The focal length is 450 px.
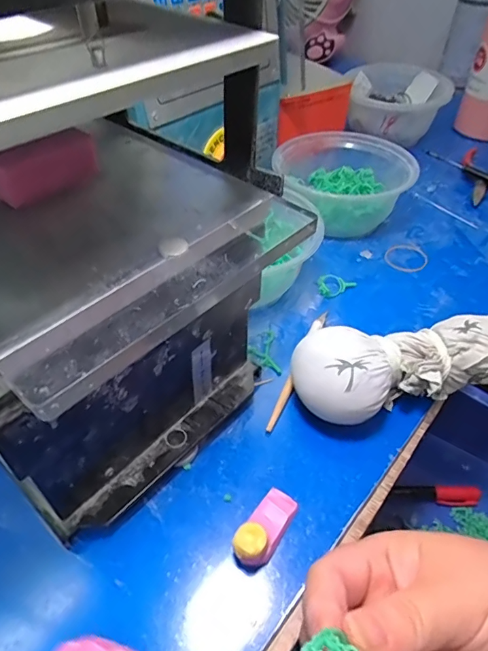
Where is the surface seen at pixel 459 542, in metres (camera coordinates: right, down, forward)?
(0.093, 0.094, 0.195)

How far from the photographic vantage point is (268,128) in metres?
0.459

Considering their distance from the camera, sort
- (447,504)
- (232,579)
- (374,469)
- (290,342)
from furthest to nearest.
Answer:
(447,504), (290,342), (374,469), (232,579)

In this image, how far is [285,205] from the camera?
20.0 cm

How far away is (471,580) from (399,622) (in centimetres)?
4.0

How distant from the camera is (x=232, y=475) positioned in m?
0.273

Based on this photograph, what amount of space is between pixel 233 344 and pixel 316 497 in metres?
0.104

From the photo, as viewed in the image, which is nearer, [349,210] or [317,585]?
[317,585]

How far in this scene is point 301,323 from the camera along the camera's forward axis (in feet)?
1.192

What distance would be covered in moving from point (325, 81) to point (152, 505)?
55.1 centimetres

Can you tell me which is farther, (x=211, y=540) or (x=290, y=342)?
(x=290, y=342)

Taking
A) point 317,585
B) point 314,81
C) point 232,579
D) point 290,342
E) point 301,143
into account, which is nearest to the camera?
point 317,585

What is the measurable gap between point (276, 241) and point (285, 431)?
0.147 metres

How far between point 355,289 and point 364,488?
17.9cm

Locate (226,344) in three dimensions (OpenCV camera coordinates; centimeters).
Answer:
(-1.1, 1.2, 28.1)

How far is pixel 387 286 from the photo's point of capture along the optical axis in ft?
1.301

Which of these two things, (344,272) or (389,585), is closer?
(389,585)

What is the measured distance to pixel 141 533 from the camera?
249 millimetres

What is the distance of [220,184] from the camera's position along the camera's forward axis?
21.6 centimetres

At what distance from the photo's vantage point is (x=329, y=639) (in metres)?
0.136

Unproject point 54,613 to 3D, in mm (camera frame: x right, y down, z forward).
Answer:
(-94, 142, 222)

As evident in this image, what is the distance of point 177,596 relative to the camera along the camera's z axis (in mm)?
228

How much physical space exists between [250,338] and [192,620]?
0.623ft
